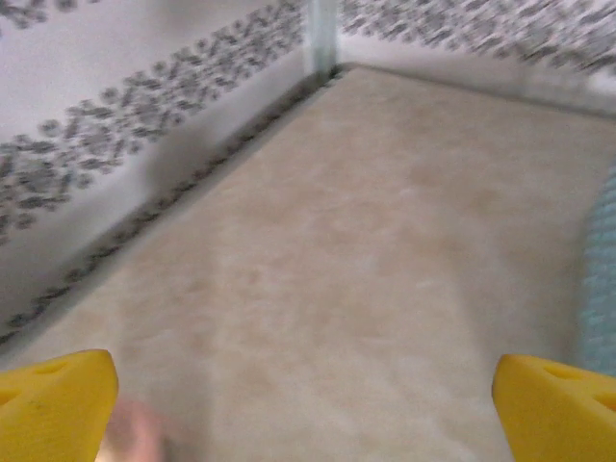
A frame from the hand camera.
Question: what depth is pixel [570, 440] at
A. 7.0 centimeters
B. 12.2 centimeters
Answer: A

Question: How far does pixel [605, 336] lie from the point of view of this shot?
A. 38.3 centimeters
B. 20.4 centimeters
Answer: B

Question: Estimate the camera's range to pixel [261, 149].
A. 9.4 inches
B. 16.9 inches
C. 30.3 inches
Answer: B

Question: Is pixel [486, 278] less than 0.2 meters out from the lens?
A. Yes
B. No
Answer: B

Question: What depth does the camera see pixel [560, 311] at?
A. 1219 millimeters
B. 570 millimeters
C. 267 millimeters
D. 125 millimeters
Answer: C

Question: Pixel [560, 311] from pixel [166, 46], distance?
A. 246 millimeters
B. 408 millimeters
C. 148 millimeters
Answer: B

